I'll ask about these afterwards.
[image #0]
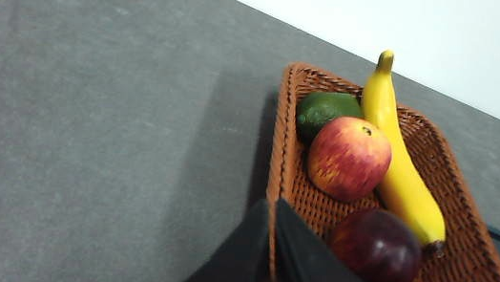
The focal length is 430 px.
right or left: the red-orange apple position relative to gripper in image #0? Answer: right
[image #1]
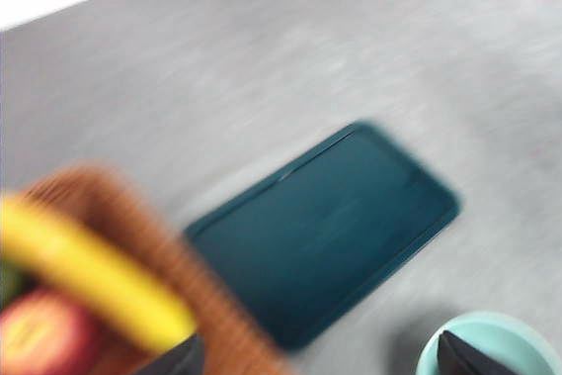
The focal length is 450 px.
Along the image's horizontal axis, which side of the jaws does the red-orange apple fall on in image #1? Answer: left
